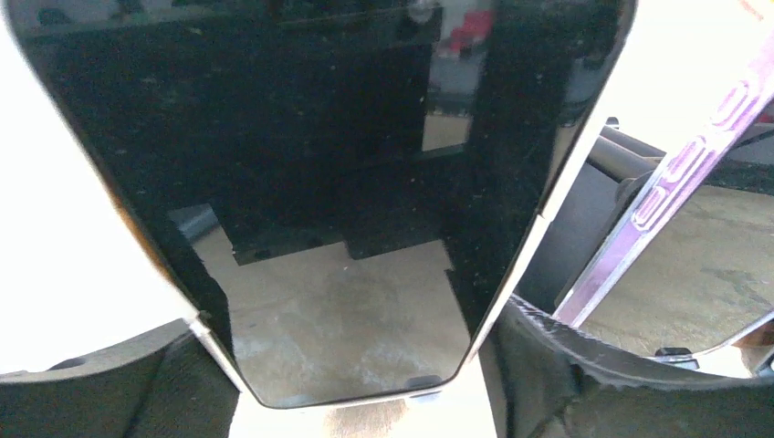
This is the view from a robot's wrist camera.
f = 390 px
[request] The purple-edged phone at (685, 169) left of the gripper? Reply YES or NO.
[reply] NO
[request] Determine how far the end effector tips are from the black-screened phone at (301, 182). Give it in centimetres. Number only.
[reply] 8.9
